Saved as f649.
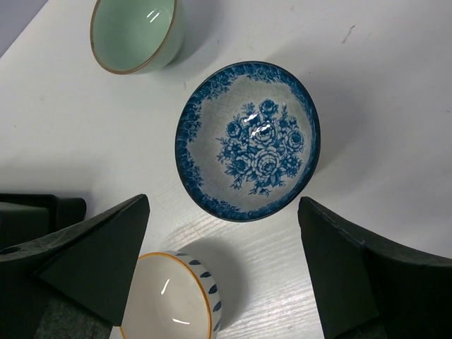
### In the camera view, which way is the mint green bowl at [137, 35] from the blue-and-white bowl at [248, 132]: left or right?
Left.

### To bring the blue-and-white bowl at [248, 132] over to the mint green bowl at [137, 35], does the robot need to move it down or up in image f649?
Up.

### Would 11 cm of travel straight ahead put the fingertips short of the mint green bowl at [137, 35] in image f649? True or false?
True.

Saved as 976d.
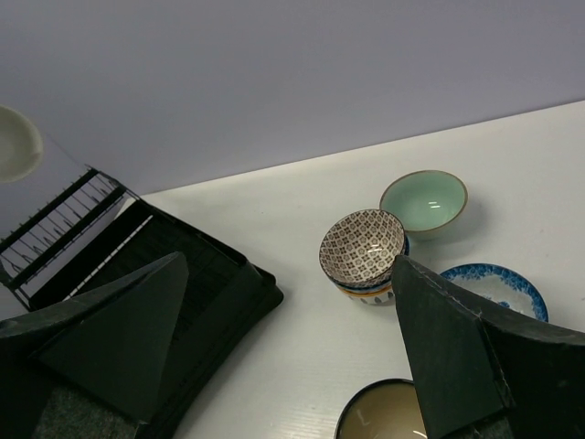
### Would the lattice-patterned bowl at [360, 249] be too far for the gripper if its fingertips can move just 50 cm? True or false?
False.

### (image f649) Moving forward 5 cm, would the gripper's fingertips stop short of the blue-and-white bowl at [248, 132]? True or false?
True.

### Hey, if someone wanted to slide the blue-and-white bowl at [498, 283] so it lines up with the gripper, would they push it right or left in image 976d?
Left.

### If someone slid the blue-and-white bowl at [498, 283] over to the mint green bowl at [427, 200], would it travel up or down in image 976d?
Up.

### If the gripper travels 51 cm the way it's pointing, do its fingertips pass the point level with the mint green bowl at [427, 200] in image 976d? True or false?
True.

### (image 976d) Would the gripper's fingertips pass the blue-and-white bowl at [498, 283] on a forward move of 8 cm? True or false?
False.

